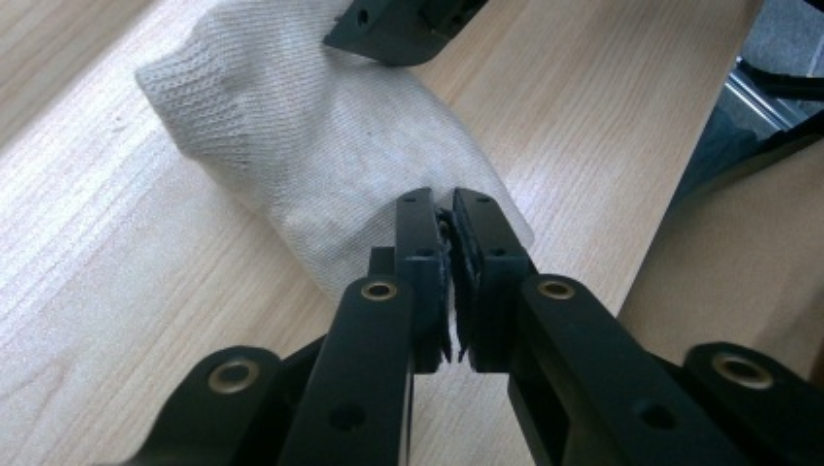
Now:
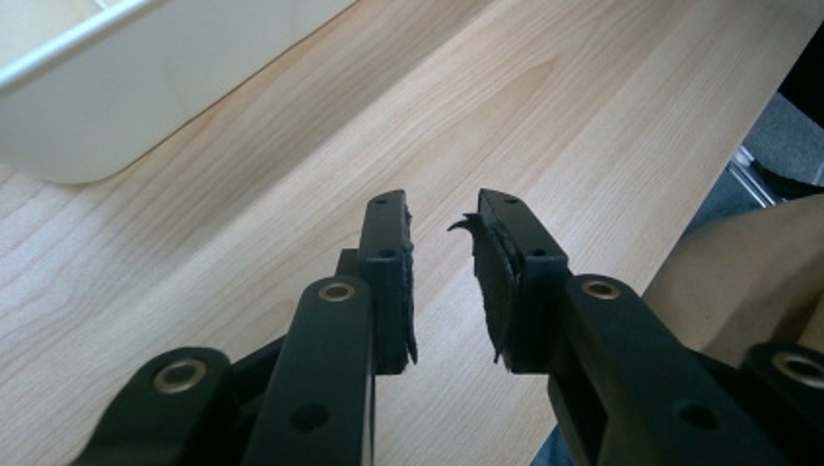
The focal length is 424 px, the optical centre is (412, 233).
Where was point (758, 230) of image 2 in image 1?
[774, 196]
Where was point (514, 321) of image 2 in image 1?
on the gripper
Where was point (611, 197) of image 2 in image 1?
[528, 199]
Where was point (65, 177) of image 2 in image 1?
out of view
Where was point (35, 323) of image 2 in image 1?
out of view
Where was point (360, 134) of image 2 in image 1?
[16, 187]
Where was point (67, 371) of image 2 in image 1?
out of view
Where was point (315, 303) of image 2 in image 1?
on the gripper
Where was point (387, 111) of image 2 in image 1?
[73, 130]
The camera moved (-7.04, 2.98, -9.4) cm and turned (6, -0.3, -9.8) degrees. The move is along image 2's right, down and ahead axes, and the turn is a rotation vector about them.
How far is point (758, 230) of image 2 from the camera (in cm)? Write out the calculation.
Match in image 1: (774, 196)
Lens distortion: small
With the camera's turn undone = (774, 196) rotated by (-6, 0.3, 9.8) degrees = (777, 303)
Shift in y = 303 - 230 = 73 px
Pixels from centre = 303 - 233 = 70 px
Depth = (focal length * move down - pixels from centre * move ahead) / shift = (424 * 2.98 - 70 * (-9.4)) / 73 = (1263.52 - (-658)) / 73 = 1921.52 / 73 = 26.3 cm
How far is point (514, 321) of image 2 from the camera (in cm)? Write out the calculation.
Match in image 1: it moves with the camera, so can't triangulate
Estimated depth: about 8.4 cm
